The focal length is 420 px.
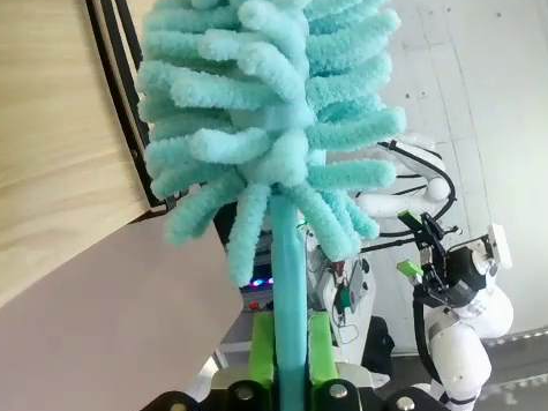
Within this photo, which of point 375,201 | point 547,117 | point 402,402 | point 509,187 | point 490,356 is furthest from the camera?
point 490,356

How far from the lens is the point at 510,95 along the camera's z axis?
2.902 meters

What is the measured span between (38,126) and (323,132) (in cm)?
15.8

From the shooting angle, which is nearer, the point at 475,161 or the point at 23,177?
the point at 23,177

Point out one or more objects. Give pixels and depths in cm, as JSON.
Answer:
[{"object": "teal duster", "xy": [263, 99], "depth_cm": 10.4}]

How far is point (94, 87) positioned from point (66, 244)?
0.100 metres

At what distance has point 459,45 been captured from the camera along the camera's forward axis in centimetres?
291.0

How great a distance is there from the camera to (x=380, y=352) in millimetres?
2860

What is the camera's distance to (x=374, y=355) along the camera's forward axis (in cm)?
279.5

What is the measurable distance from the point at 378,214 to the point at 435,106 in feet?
5.649

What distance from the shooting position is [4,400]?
1.352ft

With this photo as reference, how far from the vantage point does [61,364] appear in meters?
0.516

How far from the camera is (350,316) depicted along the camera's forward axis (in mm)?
2178

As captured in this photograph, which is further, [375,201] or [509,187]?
[509,187]

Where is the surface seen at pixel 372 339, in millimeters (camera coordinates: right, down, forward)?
(705, 963, 2848)

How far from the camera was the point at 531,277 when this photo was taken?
131.67 inches

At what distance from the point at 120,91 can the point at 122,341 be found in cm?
51.5

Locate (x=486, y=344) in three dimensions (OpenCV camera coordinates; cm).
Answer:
(212.3, 136.9, 365.1)
